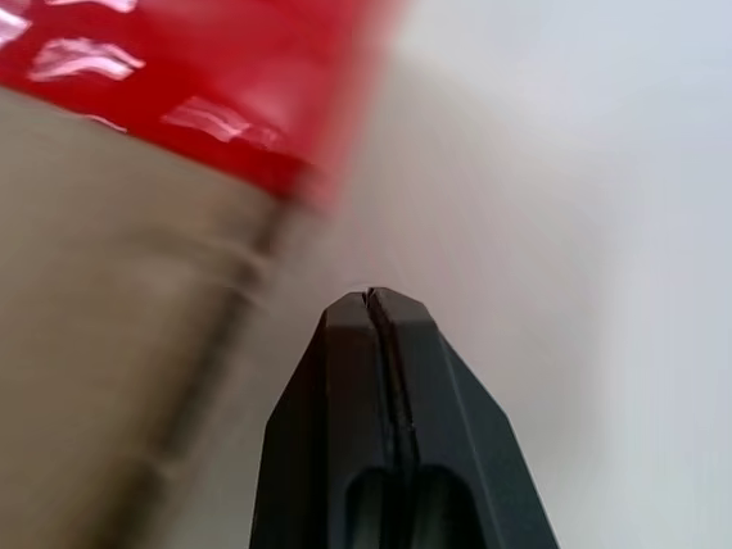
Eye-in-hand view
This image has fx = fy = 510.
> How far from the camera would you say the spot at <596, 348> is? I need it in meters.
0.13 m.
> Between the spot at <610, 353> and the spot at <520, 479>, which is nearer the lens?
The spot at <520, 479>.
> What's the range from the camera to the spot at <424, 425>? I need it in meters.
0.06 m.
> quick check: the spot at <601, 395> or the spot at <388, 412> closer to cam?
The spot at <388, 412>.
